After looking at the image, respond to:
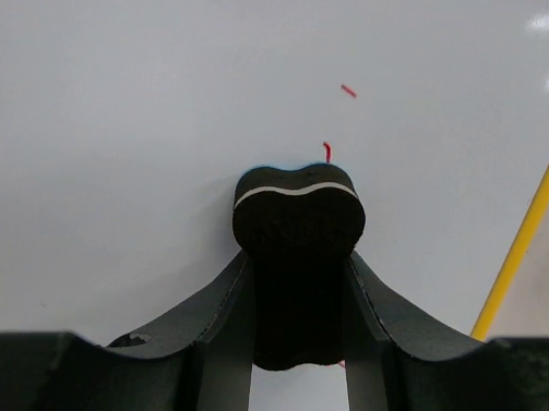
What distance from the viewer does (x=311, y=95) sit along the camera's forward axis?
12.8cm

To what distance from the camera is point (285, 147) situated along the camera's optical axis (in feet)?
0.441

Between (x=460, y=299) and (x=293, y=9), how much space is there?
12.3 cm

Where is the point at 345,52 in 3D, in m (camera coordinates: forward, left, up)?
(0.123, -0.021, 0.044)

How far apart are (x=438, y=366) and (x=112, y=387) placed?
3.4 cm

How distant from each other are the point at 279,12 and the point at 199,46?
2.4 cm

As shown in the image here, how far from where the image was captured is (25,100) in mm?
123

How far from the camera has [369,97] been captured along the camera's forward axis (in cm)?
12.9

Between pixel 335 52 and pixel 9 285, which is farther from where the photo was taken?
pixel 9 285

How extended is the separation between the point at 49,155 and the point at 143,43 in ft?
0.144

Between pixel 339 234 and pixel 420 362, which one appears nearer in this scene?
pixel 420 362

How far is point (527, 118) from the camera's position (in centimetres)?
13.5

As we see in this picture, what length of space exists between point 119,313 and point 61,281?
0.072 feet

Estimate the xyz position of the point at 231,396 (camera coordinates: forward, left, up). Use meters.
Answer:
(0.093, 0.009, -0.041)

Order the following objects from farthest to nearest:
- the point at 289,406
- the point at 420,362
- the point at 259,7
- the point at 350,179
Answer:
the point at 289,406
the point at 350,179
the point at 259,7
the point at 420,362

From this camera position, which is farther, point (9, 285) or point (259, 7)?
point (9, 285)

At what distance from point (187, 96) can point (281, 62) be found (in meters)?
0.029

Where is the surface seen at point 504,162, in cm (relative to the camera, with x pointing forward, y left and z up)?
(14.2, -7.9, 1.5)

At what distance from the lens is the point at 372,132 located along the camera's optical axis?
134 millimetres

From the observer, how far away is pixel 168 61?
0.395ft

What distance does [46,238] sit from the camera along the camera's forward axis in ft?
0.463

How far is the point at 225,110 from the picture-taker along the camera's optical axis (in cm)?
12.8

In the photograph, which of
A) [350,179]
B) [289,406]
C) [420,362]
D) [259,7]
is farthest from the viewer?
[289,406]
